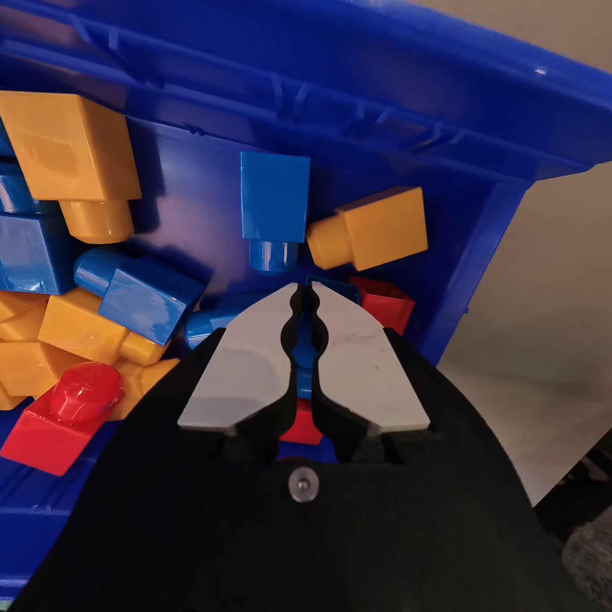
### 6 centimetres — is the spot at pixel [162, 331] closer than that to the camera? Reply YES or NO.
NO

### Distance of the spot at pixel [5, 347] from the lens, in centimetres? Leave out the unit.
14.3

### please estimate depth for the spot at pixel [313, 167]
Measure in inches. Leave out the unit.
5.4

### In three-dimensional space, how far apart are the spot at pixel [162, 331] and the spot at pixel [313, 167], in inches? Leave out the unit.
4.8

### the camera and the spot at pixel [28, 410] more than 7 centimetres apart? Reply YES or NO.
YES

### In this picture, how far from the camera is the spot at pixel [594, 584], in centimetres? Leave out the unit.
50.2

